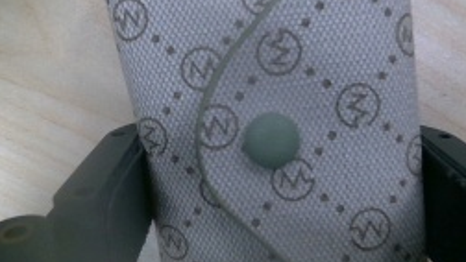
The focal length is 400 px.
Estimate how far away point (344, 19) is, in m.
0.07
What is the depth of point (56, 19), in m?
0.10
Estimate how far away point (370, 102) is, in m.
0.07
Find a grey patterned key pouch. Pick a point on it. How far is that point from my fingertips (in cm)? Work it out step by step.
Where the fingertips would meet: at (271, 148), depth ≈ 11.2 cm
Grey patterned key pouch: at (283, 154), depth ≈ 6.6 cm
Ahead = object depth − fingertip depth = 6.6 − 11.2 = -4.6 cm
Right of the fingertips ≈ -0.2 cm
Down from the fingertips ≈ -0.2 cm
Straight-line distance = √(ahead² + right² + down²) = √((-4.6)² + (-0.2)² + (-0.2)²) = 4.6 cm
